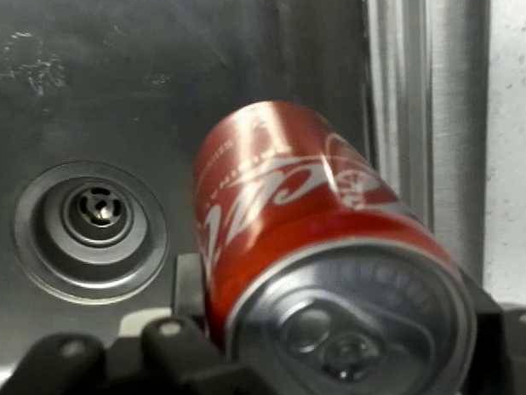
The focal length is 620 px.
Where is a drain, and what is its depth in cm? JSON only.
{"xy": [91, 236], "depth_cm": 45.3}
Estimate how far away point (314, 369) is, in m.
0.137
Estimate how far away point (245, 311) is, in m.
0.131
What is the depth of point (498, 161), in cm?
29.1
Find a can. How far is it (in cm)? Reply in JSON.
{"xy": [340, 312], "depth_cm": 13.3}
